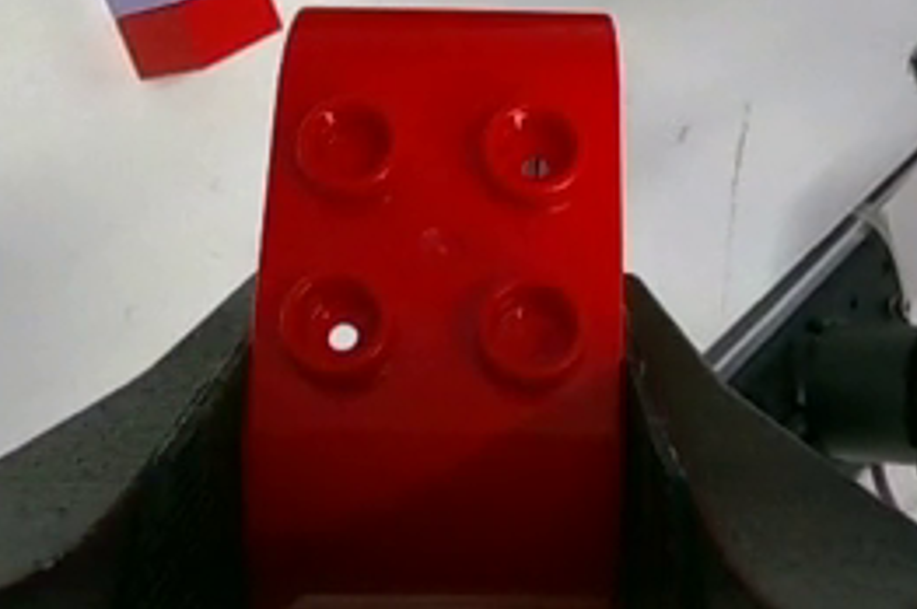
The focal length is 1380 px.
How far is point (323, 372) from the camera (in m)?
0.11
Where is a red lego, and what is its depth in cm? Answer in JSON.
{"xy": [432, 414], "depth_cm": 10.9}
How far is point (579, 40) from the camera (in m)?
0.12
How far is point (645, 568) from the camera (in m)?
0.09
